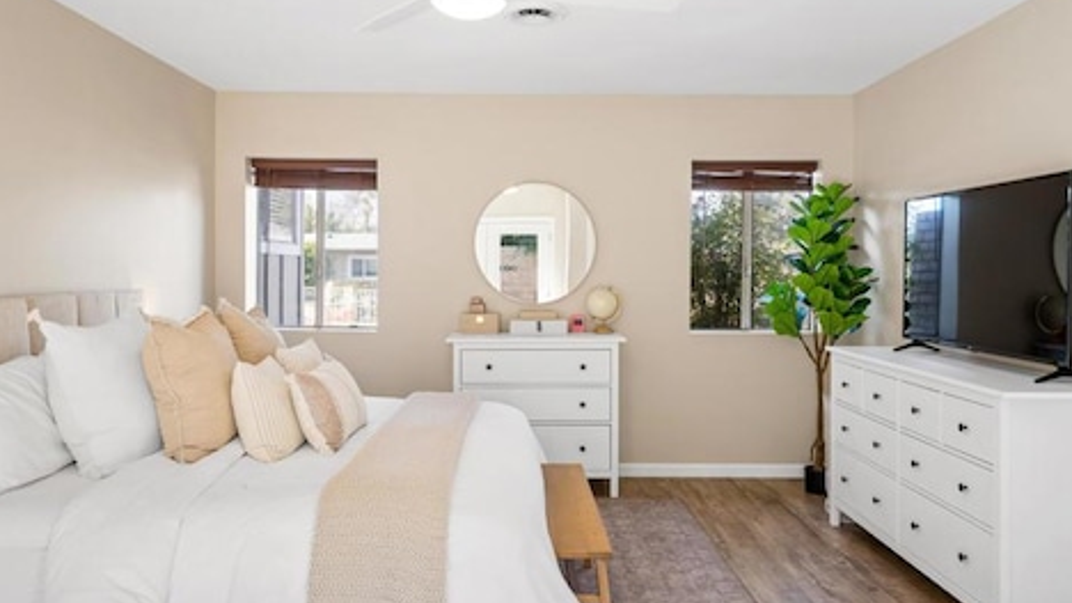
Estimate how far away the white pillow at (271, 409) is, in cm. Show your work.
Edges: (245, 362), (274, 462)
Physical span ≈ 35.6 cm
Span in pixels = √((274 − 245)² + (462 − 362)²) = 104 px
Focal length ≈ 770 px
Distance = focal length × physical span ÷ span in pixels = 770 × 35.6 ÷ 104 = 263.6 cm
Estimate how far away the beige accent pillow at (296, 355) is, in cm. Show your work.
Edges: (278, 364), (321, 350)
Physical span ≈ 19.4 cm
Span in pixels = √((321 − 278)² + (364 − 350)²) = 45 px
Distance = focal length × physical span ÷ span in pixels = 770 × 19.4 ÷ 45 = 332.0 cm
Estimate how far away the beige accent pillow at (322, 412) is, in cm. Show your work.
Edges: (315, 366), (343, 447)
Physical span ≈ 30.4 cm
Span in pixels = √((343 − 315)² + (447 − 366)²) = 86 px
Distance = focal length × physical span ÷ span in pixels = 770 × 30.4 ÷ 86 = 272.2 cm
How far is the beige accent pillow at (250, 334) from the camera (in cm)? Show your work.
Edges: (222, 298), (255, 363)
Physical span ≈ 32.4 cm
Span in pixels = √((255 − 222)² + (363 − 298)²) = 73 px
Distance = focal length × physical span ÷ span in pixels = 770 × 32.4 ÷ 73 = 341.8 cm
